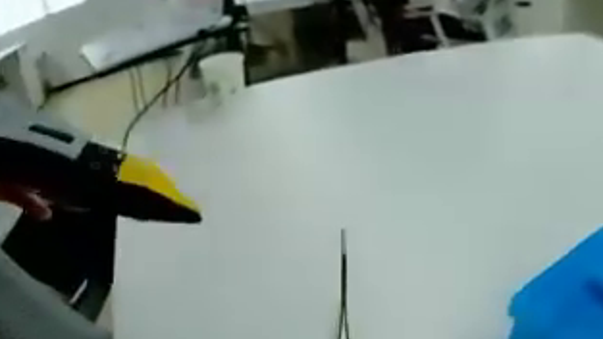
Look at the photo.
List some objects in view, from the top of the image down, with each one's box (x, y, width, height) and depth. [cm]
1. white desk: [81, 17, 150, 56]; 65.5 cm
2. white trash bin: [198, 52, 49, 52]; 57.3 cm

